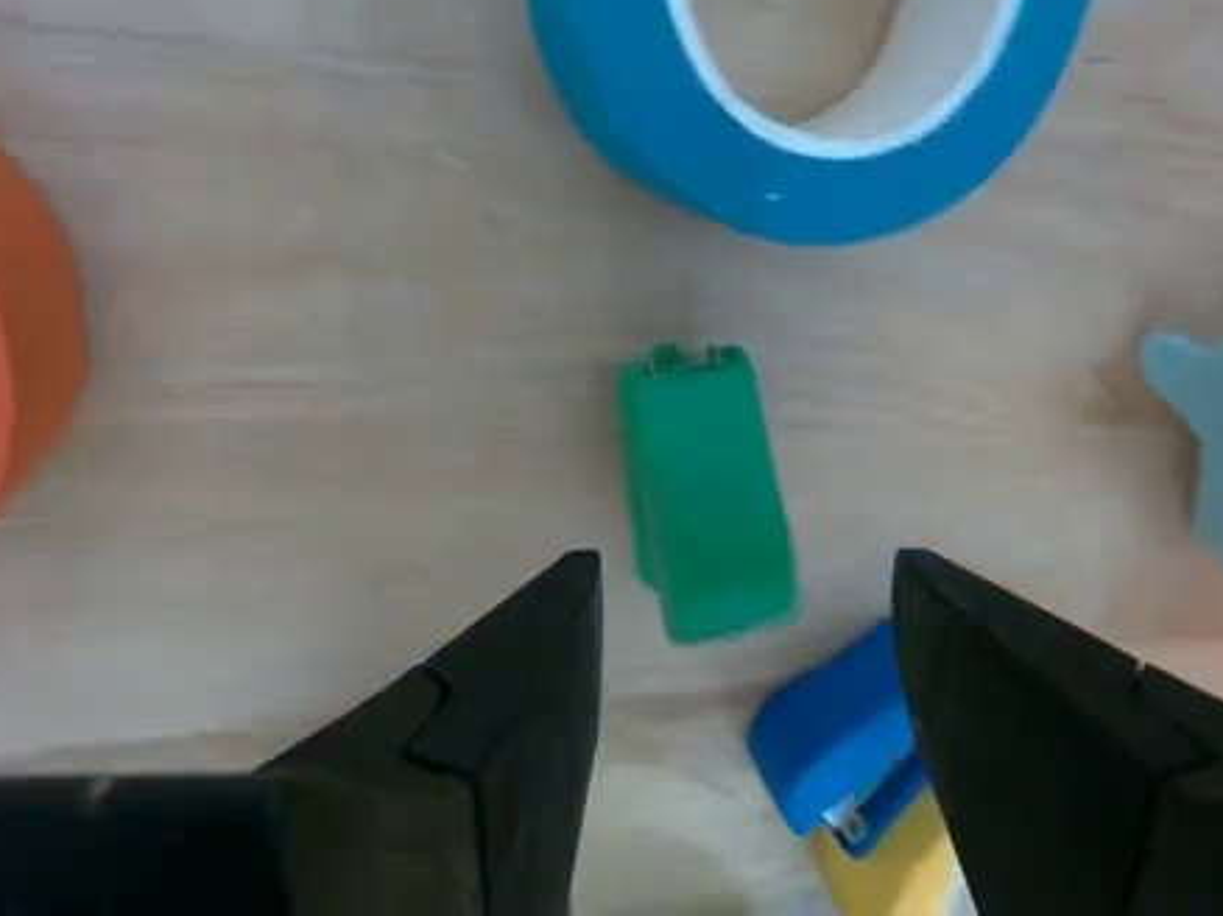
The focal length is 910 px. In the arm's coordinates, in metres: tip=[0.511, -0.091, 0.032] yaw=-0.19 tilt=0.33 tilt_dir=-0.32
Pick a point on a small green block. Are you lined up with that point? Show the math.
Small green block: pixel (705, 498)
Going straight down, the gripper lands at: (717, 545)
Gap right in the picture ≈ -0.001 m
Gap up in the picture ≈ 0.006 m
Picture right, in the arm's axes = (cos(yaw), sin(yaw)) = (cos(-0.19), sin(-0.19)) = (0.982, -0.189)
Picture up, in the arm's axes = (-sin(yaw), cos(yaw)) = (0.189, 0.982)
Move = gap right · picture right + gap up · picture up = -0.001 · (0.982, -0.189) + 0.006 · (0.189, 0.982) = (0.000, 0.006) m
New position = tip + move = (0.511, -0.091) + (0.000, 0.006) = (0.511, -0.085) m
Distance to move = √(0.000² + 0.006²) = 0.006 m
Lined up (within 0.02 m)? 0.006 < 0.02, so yes
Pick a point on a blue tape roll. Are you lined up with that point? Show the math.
Blue tape roll: pixel (830, 180)
Going straight down, the gripper lands at: (717, 545)
Gap right in the picture ≈ 0.011 m
Gap up in the picture ≈ 0.046 m
Picture right, in the arm's axes = (cos(yaw), sin(yaw)) = (cos(-0.19), sin(-0.19)) = (0.982, -0.189)
Picture up, in the arm's axes = (-sin(yaw), cos(yaw)) = (0.189, 0.982)
Move = gap right · picture right + gap up · picture up = 0.011 · (0.982, -0.189) + 0.046 · (0.189, 0.982) = (0.019, 0.043) m
New position = tip + move = (0.511, -0.091) + (0.019, 0.043) = (0.530, -0.048) m
Distance to move = √(0.019² + 0.043²) = 0.047 m
Lined up (within 0.02 m)? 0.047 ≥ 0.02, so no
